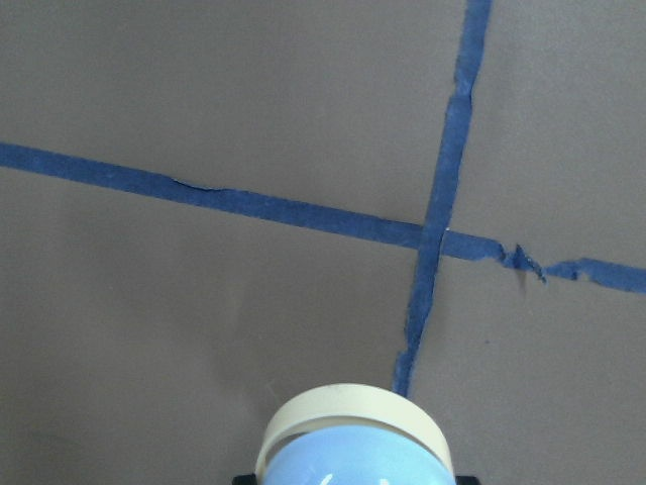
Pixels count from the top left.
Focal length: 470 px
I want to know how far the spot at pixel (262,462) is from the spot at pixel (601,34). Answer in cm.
19.9 cm.
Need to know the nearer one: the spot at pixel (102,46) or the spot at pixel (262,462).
The spot at pixel (262,462).
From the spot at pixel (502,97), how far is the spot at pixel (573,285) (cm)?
8.1 cm.
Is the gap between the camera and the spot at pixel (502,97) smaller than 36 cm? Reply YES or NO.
YES.
